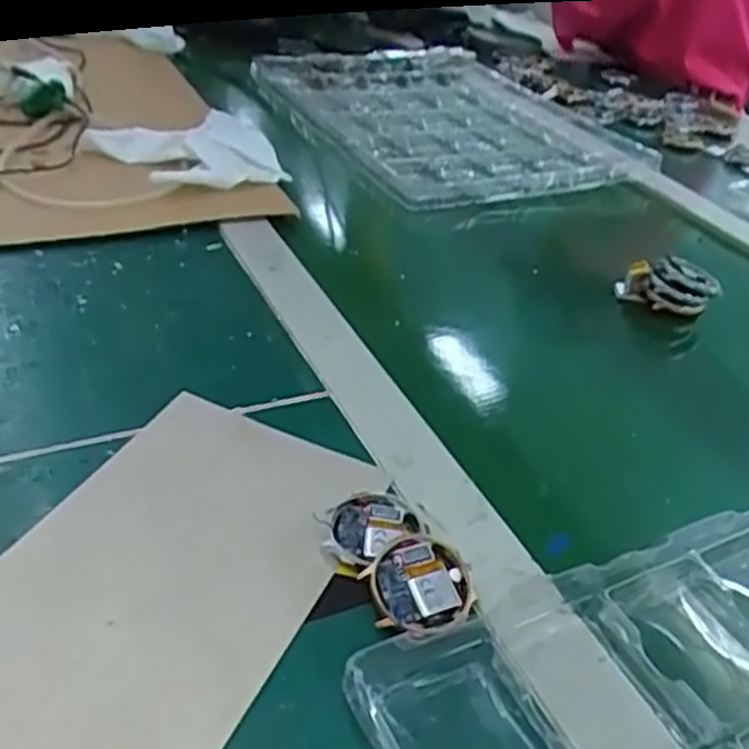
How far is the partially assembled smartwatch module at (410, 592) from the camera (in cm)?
33.3
